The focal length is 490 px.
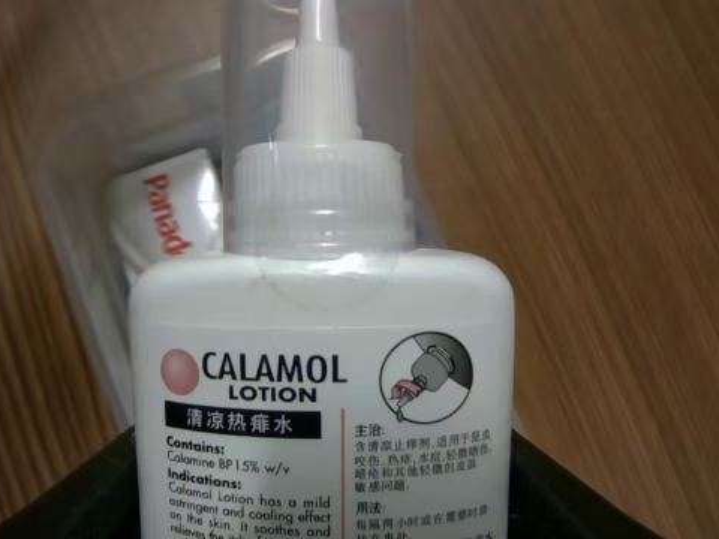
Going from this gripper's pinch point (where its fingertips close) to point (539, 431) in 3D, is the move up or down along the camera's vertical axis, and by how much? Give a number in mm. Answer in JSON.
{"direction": "down", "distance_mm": 62}

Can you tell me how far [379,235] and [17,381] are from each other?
0.840 ft

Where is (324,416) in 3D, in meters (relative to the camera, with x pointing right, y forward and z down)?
(-0.005, 0.063, 0.019)

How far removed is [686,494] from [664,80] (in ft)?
0.902

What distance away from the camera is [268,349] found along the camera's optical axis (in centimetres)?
6.3

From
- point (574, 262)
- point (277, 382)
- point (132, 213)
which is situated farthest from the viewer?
point (574, 262)

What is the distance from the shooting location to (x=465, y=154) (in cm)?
30.8

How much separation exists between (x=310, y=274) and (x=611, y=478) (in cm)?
31.0

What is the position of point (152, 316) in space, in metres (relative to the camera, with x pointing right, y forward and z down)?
(-0.030, 0.068, 0.007)

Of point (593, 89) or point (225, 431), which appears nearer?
point (225, 431)

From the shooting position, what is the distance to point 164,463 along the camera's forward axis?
0.222ft

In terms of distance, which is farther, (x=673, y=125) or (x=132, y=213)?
(x=673, y=125)

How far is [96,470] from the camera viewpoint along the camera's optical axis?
0.069m

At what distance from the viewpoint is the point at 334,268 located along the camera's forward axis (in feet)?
0.218

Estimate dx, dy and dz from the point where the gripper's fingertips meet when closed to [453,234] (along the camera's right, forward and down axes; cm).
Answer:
(6.2, 20.5, -5.6)

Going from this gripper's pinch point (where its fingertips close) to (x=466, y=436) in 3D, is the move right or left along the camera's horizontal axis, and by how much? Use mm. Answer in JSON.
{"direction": "right", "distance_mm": 20}

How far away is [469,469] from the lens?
6.9 cm

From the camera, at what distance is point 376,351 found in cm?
6.4

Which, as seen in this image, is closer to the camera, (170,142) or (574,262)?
(170,142)

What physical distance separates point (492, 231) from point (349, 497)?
26.0cm

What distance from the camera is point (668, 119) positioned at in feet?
1.125

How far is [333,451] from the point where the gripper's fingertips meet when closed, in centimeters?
3.3

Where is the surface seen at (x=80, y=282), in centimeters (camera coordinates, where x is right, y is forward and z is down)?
(-15.0, 25.3, 0.7)

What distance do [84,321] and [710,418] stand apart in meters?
0.383

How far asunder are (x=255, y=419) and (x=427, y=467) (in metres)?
0.024

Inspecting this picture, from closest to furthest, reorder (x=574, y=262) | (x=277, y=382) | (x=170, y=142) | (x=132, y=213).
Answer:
1. (x=277, y=382)
2. (x=132, y=213)
3. (x=170, y=142)
4. (x=574, y=262)

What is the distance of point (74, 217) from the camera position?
25.6cm
